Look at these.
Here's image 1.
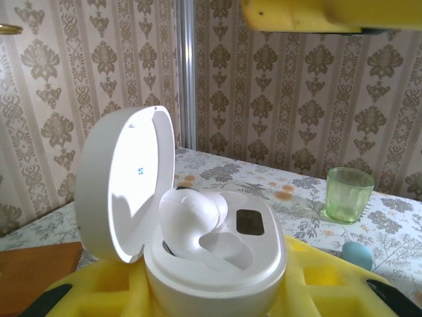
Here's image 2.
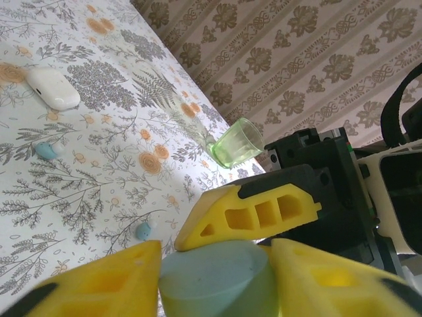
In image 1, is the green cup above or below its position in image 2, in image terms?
below
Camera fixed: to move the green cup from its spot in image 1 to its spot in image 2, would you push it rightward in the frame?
no
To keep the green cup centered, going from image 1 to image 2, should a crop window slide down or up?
up
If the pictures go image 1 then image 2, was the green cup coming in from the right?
yes
